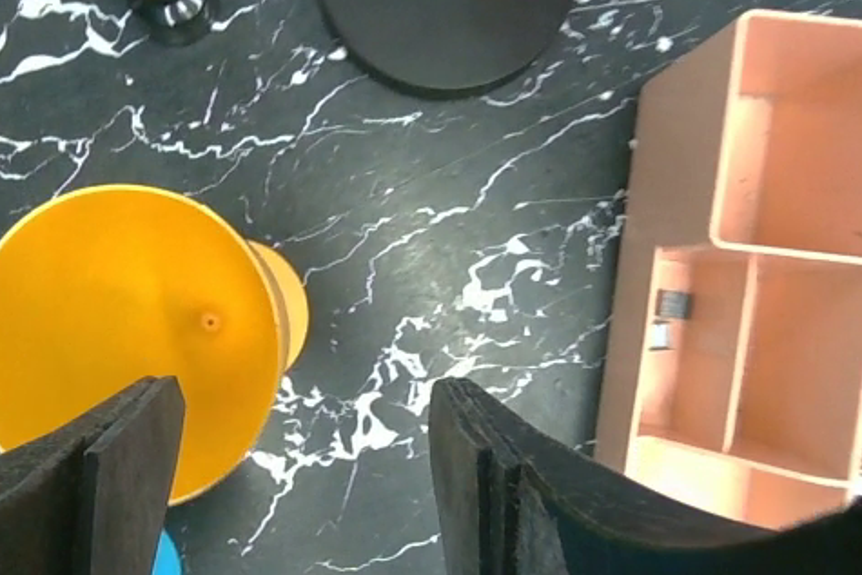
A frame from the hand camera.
lateral gap from the jaws to the peach file organiser at (790, 262) - Right by 18.1 cm
the peach file organiser at (790, 262) along-axis offset from the jaw tips - 9.9 cm
